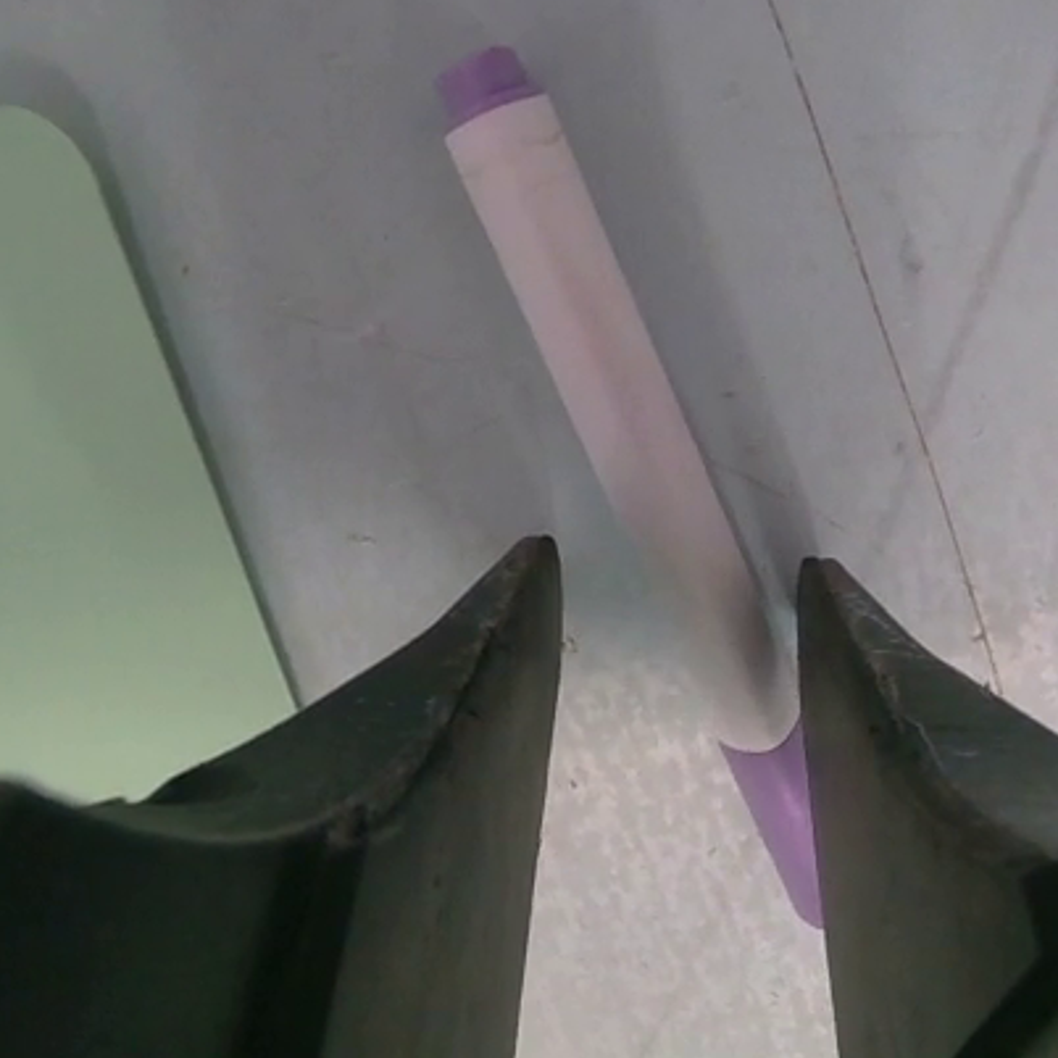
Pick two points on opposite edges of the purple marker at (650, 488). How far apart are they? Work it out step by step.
Actual span: about 1.2 cm
Edges: (613, 505), (703, 466)
Span in pixels = sqrt((703 - 613)^2 + (505 - 466)^2) = 98 px
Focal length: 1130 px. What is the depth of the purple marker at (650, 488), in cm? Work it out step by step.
Distance from the camera = focal length * actual span / span in pixels = 1130 * 1.2 / 98 = 13.8 cm
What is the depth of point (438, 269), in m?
0.143
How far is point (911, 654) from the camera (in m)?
0.107
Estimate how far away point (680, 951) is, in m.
0.169
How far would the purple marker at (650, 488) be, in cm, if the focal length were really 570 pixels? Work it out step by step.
Distance from the camera = focal length * actual span / span in pixels = 570 * 1.2 / 98 = 7.0 cm
